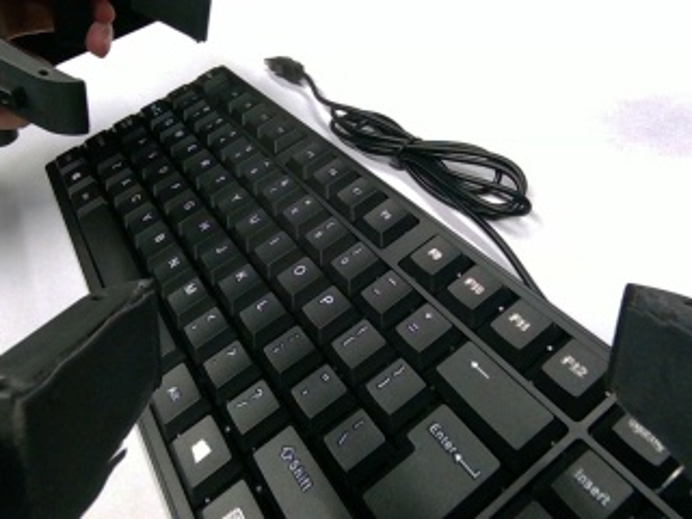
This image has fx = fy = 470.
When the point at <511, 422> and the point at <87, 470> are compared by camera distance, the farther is the point at <511, 422>.
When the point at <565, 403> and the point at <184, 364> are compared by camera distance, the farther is the point at <184, 364>.
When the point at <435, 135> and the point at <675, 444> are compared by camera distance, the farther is the point at <435, 135>.
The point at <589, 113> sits 9.2 inches from the camera.
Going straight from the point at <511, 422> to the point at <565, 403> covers 0.6 inches.
